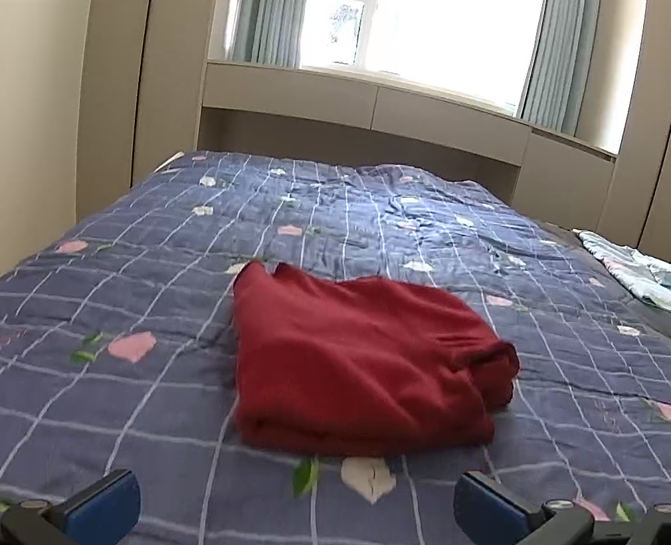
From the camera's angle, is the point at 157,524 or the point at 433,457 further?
the point at 433,457

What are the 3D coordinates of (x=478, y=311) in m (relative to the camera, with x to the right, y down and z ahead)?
(0.189, 0.047, 0.632)

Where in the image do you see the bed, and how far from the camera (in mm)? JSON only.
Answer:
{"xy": [27, 374], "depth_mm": 343}

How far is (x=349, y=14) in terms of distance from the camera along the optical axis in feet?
7.67

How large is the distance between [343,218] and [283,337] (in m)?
0.66

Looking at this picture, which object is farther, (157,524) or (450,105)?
(450,105)

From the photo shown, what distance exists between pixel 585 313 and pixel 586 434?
1.253 ft

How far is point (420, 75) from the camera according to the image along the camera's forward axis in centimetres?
241.3

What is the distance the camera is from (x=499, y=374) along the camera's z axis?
39.7 centimetres

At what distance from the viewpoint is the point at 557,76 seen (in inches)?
90.44

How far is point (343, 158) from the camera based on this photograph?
2.19 m

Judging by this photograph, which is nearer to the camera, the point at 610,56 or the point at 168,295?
the point at 168,295

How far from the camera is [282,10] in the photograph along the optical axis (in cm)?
216.4

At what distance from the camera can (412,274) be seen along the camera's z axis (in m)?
0.74

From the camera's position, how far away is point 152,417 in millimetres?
329

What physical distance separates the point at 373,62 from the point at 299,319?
2304 mm

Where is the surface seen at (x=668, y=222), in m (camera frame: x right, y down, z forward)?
(1.710, -0.329, 2.113)

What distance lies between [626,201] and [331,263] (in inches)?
78.52
